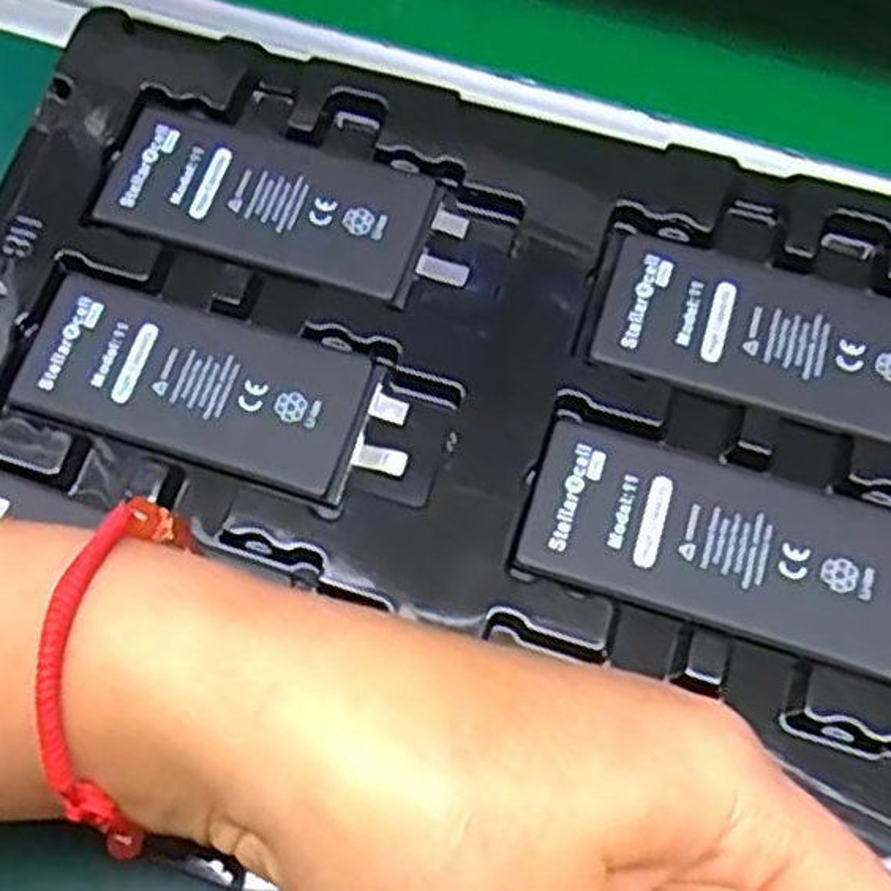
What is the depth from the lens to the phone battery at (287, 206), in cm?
31.2
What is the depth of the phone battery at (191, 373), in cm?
29.2
